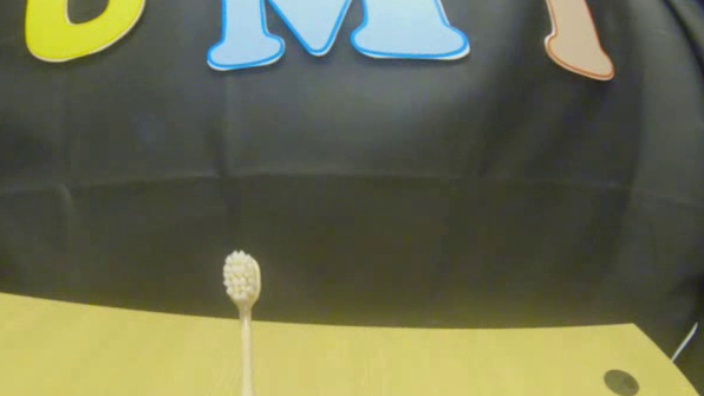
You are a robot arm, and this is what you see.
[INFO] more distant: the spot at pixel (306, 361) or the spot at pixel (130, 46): the spot at pixel (130, 46)
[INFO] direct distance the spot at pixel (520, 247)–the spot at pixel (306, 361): 14 inches
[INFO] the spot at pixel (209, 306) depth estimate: 21 inches
